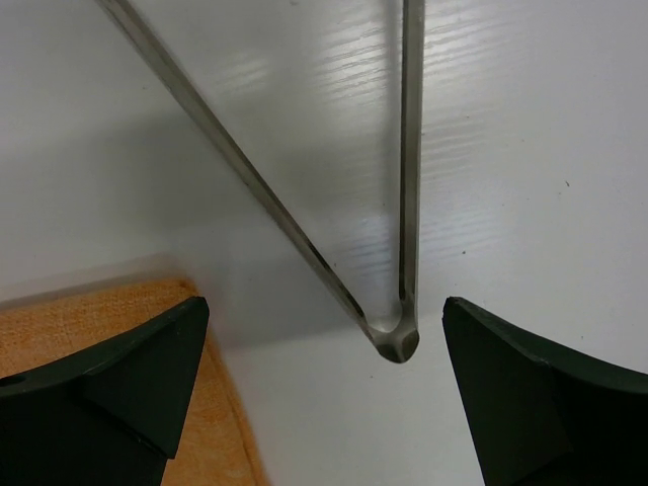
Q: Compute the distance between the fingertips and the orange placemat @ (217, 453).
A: 0.14 m
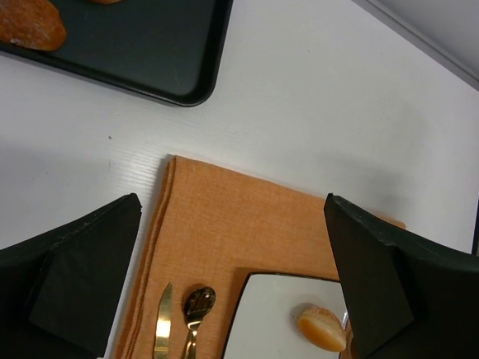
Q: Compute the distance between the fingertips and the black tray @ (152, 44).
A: 0.29 m
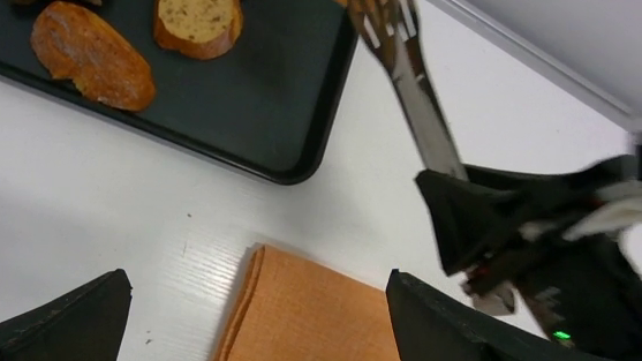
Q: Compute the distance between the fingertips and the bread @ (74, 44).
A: 0.30 m
